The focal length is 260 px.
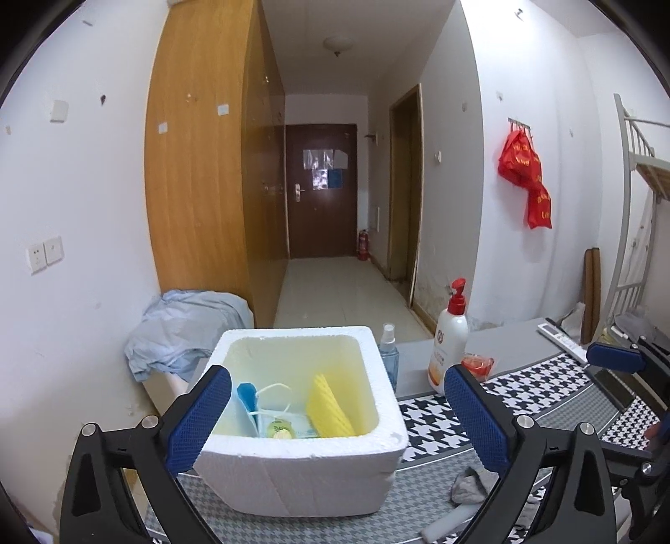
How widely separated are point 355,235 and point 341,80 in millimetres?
2335

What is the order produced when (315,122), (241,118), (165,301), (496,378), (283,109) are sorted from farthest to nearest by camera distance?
(315,122), (283,109), (165,301), (241,118), (496,378)

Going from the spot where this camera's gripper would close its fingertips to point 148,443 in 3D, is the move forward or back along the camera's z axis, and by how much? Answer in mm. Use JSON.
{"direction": "back", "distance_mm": 77}

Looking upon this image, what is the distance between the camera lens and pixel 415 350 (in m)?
0.52

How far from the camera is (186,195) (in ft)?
3.66

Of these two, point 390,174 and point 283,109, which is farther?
point 283,109

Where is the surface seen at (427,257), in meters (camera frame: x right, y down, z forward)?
(0.731, -0.274, 1.977)

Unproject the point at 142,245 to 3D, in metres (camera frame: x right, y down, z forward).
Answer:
(-1.053, -0.248, 1.090)

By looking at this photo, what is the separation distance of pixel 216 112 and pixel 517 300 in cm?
216.4

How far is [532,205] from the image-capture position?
1171mm

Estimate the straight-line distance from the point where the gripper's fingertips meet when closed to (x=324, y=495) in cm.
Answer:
15.3

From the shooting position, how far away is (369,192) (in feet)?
11.65

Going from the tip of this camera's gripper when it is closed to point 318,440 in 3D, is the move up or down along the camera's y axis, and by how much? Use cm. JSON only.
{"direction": "down", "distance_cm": 7.1}

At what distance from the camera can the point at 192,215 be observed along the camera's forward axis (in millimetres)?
1163

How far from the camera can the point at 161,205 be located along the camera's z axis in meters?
1.11

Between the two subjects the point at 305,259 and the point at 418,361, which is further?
the point at 305,259

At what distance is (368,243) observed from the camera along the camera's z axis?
3756 mm

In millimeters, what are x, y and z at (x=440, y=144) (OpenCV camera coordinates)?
(737, -1046, 1517)

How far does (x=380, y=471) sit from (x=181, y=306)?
4.386 feet

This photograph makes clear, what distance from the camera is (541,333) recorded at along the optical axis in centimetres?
53.1

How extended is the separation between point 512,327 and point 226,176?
1.34m

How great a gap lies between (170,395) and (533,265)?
2278 millimetres

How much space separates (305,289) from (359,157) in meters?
2.16

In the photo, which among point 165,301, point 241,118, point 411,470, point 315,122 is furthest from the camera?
point 315,122

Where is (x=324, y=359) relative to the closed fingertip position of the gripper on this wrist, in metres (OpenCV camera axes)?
(-0.015, 0.047, 0.169)

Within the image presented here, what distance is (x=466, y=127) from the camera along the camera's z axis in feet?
3.86

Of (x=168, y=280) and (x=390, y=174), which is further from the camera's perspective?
(x=390, y=174)
